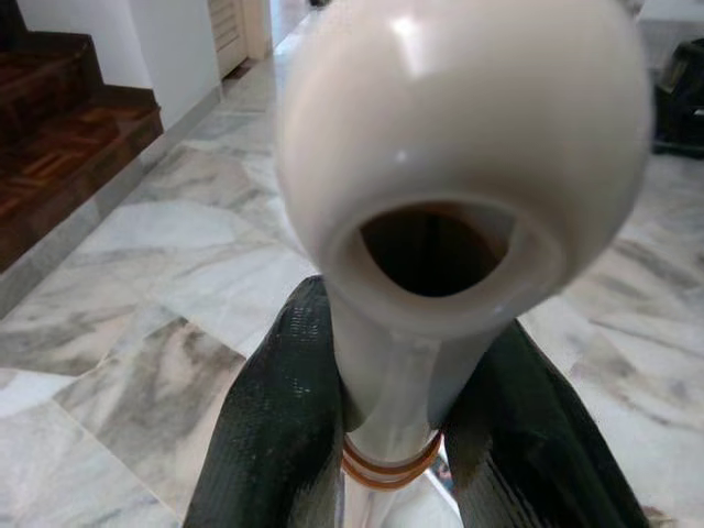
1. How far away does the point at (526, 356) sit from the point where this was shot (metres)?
Approximately 0.067 metres.
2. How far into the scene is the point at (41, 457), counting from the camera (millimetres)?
Maybe 812 millimetres.
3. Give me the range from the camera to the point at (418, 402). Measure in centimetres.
Roughly 6.5 centimetres.
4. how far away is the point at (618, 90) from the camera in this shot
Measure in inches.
About 2.0 inches from the camera.
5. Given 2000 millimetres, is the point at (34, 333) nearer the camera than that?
Yes
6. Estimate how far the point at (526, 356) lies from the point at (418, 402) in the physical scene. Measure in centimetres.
Around 1.8 centimetres.
